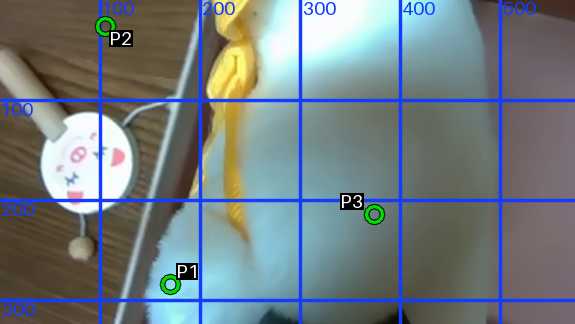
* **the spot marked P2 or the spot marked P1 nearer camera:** The spot marked P1.
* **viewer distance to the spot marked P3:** 8.4cm.
